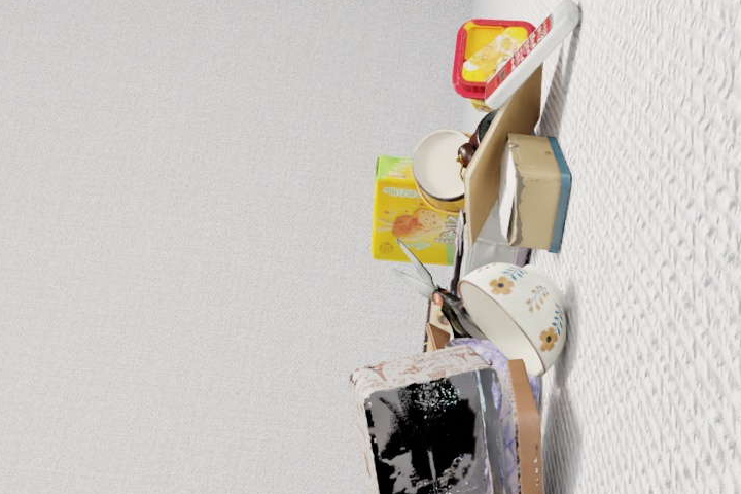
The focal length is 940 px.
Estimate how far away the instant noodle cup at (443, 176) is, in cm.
129.0
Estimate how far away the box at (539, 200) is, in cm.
99.1
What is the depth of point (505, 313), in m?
0.825
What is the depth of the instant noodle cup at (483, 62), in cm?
133.1
